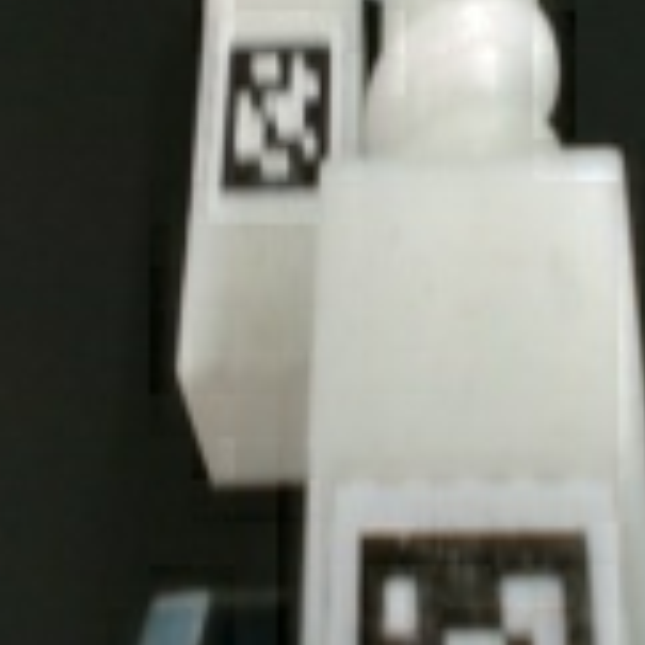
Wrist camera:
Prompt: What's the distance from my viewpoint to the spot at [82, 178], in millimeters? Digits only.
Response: 188

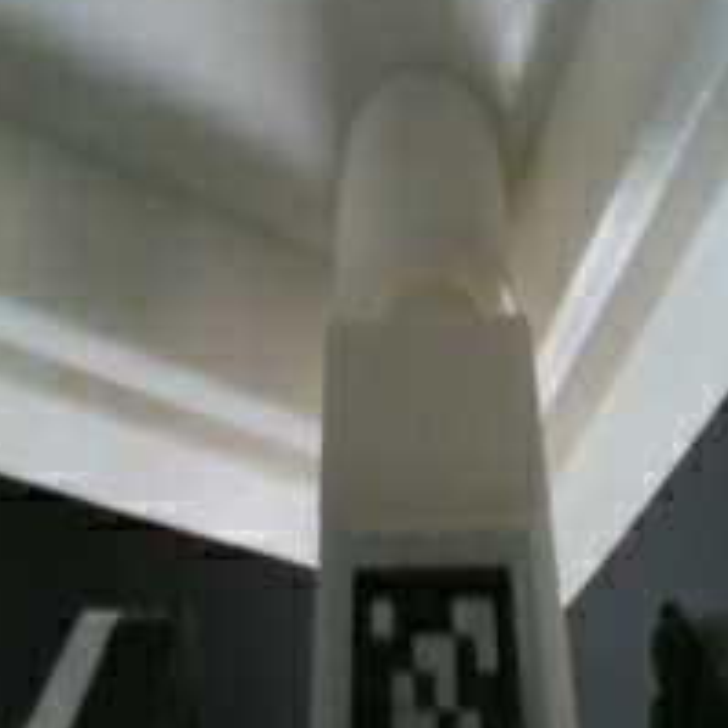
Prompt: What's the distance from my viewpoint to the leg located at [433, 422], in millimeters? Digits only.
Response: 81

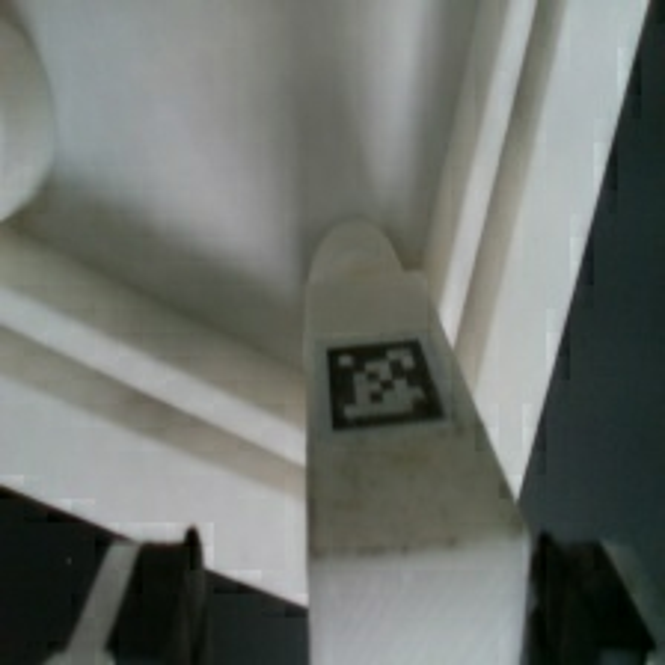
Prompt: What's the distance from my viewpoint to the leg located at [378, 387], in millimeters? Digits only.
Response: 91

